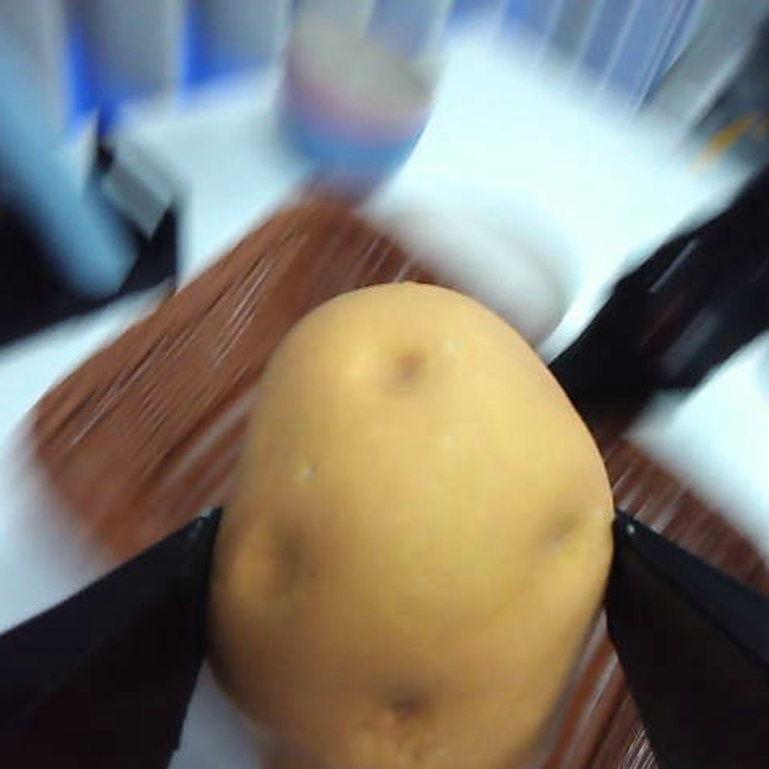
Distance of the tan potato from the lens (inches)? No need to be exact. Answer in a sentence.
The distance from the camera to the tan potato is 4 in.

